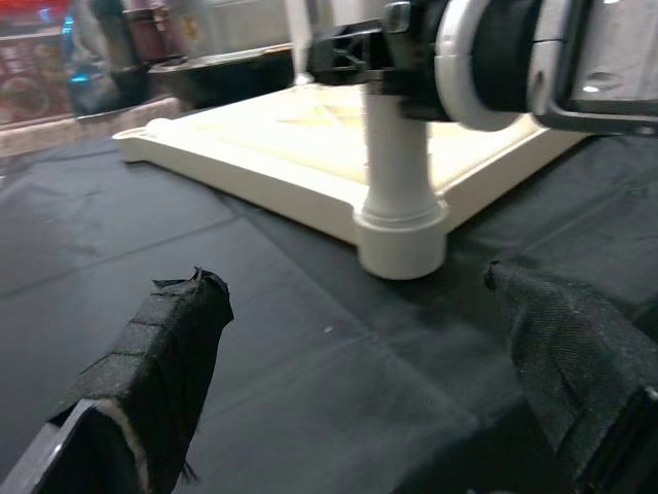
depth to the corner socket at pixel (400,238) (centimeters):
21.5
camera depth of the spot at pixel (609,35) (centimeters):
11.3
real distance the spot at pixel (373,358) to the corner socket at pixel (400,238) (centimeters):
6.6
